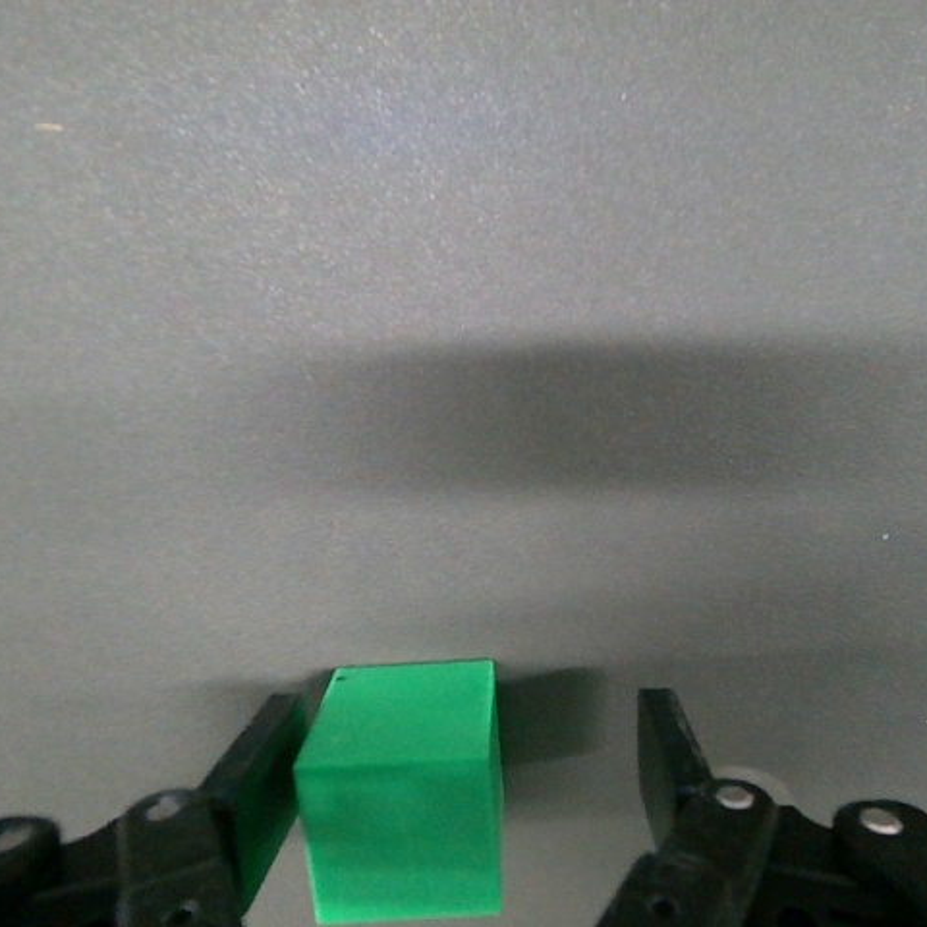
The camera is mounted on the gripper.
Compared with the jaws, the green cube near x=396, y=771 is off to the left.
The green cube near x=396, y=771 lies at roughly 13.0 cm from the camera.
